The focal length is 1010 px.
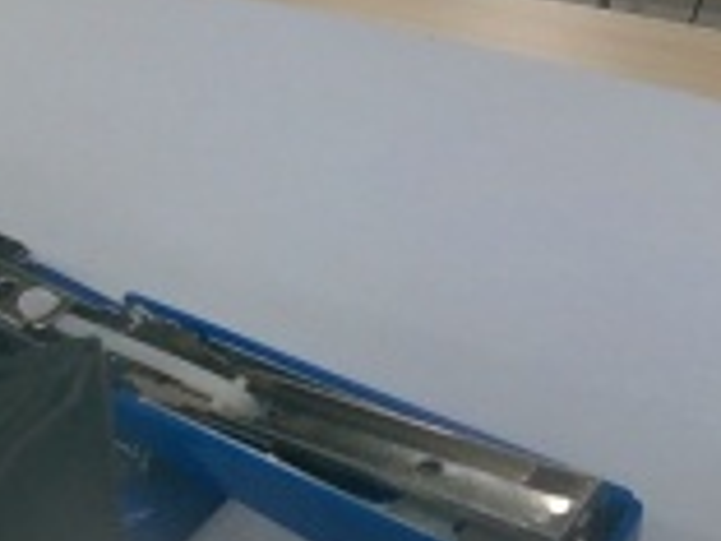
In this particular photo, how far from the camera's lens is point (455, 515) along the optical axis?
14.9cm

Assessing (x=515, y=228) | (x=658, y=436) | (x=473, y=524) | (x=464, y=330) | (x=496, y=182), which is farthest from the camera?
(x=496, y=182)

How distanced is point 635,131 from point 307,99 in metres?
0.11

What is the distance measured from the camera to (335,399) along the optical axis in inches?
6.86

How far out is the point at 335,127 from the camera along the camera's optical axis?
326 millimetres

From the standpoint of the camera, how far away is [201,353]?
0.19 metres

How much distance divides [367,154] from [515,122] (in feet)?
0.16

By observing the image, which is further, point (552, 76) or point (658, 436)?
point (552, 76)

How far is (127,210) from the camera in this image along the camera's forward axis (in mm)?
297

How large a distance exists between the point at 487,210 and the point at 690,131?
0.08m

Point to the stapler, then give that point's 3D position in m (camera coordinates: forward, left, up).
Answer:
(238, 436), at (0.174, 0.021, -0.029)

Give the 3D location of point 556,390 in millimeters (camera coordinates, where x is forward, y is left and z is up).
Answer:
(220, -44, -27)

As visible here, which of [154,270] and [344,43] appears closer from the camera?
[154,270]

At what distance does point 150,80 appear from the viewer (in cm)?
36.6

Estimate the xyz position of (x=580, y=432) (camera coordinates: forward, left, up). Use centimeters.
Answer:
(20.9, -4.7, -3.4)

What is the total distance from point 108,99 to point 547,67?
0.15 metres

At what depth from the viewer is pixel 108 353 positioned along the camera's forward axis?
0.20 metres

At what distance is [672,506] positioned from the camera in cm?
19.1
